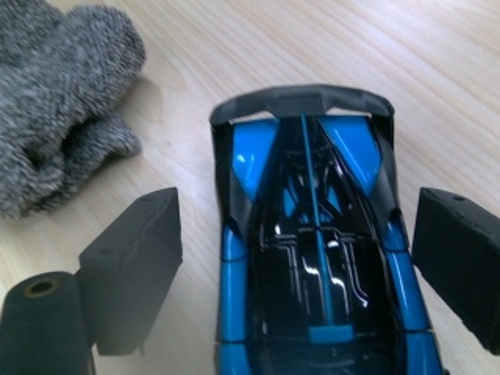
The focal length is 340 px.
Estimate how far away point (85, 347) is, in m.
0.047
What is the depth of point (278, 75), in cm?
18.0
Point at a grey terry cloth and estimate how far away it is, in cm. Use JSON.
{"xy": [39, 66], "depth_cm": 13.4}
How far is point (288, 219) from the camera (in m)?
0.106
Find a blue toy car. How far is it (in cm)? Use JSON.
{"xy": [322, 314], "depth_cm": 9.0}
